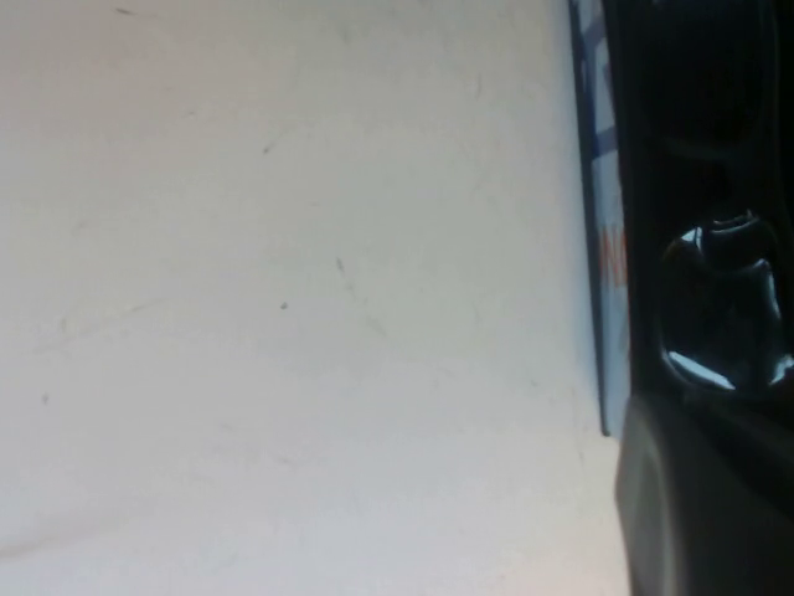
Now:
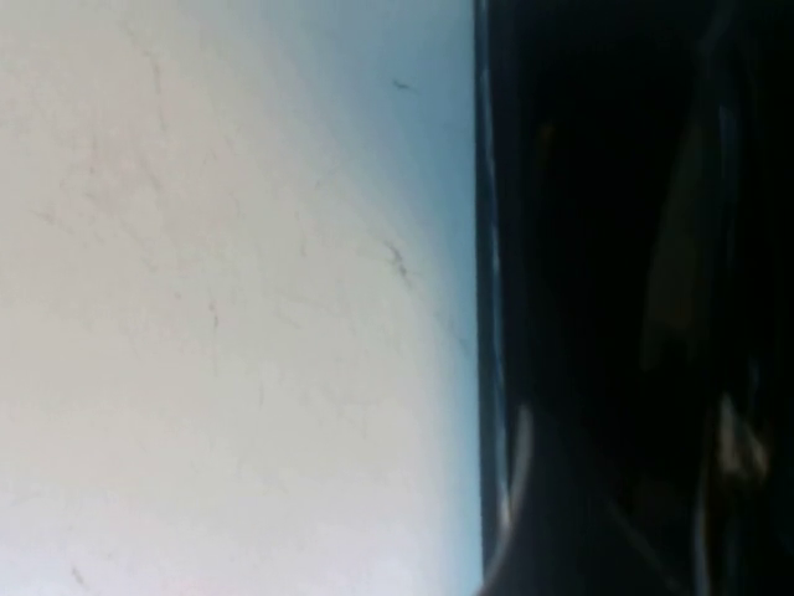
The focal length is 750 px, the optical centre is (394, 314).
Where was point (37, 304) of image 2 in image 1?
[379, 62]
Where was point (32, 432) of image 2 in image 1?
[352, 147]
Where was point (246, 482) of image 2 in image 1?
[486, 195]
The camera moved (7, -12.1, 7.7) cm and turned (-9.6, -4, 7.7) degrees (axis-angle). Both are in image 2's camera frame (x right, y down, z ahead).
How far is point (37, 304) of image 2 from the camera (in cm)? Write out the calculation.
Same point in image 1: (379, 62)
Lens distortion: small
With the camera's turn undone = (379, 62) rotated by (9.6, 4, -7.7) degrees = (387, -86)
Disparity in y = -86 − 304 = -390 px
Pixels from centre = -86 − 314 = -400 px
Depth = (focal length × move down − pixels from centre × move ahead) ÷ disparity = (750 × (-12.1) − (-400) × 7.7) ÷ (-390) = (-9075 − (-3080)) ÷ (-390) = -5995 ÷ (-390) = 15.4 cm
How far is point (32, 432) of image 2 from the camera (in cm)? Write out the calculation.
Same point in image 1: (352, 147)
Lens distortion: small
With the camera's turn undone = (352, 147) rotated by (9.6, 4, -7.7) degrees = (372, 14)
Disparity in y = 14 − 432 = -418 px
Pixels from centre = 14 − 314 = -300 px
Depth = (focal length × move down − pixels from centre × move ahead) ÷ disparity = (750 × (-12.1) − (-300) × 7.7) ÷ (-418) = (-9075 − (-2310)) ÷ (-418) = -6765 ÷ (-418) = 16.2 cm
